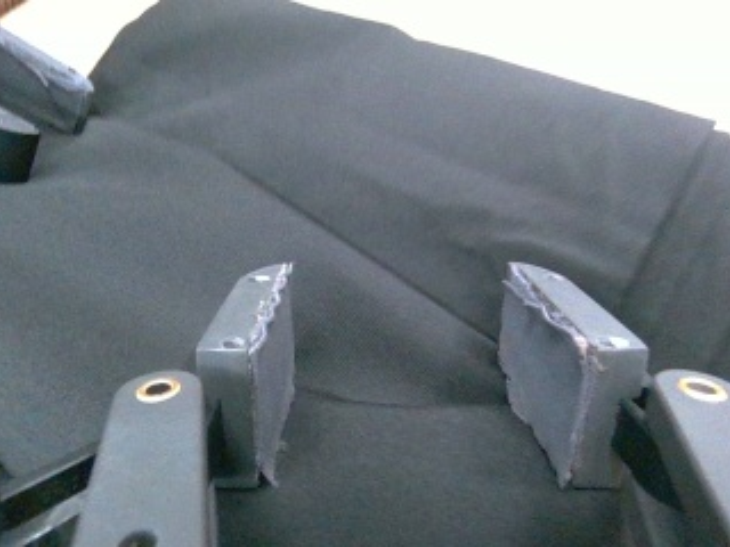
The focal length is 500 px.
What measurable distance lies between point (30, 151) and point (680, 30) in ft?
0.784

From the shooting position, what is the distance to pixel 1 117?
154 mm

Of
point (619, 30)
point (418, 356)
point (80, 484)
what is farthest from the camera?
point (619, 30)

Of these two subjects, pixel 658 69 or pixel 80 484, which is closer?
pixel 80 484

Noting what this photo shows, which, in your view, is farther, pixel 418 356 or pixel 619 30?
pixel 619 30

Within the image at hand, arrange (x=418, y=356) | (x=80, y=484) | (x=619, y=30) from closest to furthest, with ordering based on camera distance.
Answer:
(x=80, y=484), (x=418, y=356), (x=619, y=30)

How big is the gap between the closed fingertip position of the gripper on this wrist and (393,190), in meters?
0.070

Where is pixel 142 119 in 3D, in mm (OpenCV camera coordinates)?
(-91, -63, 201)

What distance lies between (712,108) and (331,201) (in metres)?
0.133

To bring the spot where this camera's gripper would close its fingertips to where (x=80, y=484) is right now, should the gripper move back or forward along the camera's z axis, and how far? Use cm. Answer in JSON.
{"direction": "back", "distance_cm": 5.4}

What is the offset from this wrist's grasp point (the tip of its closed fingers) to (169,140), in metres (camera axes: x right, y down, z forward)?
(-0.085, -0.060, 0.084)

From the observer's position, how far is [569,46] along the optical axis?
0.640 ft

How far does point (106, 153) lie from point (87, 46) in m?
0.113

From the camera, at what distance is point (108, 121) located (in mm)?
200

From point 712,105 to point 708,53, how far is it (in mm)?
27

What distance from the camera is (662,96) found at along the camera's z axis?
175 millimetres

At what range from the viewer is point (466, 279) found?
16.1 cm

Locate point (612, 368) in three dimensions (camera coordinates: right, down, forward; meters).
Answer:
(0.035, 0.014, 0.071)

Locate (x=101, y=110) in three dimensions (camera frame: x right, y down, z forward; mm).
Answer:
(-111, -69, 206)

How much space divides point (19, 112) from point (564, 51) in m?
0.215

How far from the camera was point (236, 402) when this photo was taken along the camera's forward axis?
0.229ft

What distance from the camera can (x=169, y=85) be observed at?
20.4 cm

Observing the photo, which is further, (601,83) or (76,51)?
(76,51)

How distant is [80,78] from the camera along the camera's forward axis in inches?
7.38

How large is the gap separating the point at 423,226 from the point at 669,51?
4.58 inches

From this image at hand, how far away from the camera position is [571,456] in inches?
3.05

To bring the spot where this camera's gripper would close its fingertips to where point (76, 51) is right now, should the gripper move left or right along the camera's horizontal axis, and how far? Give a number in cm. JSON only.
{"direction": "left", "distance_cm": 16.1}
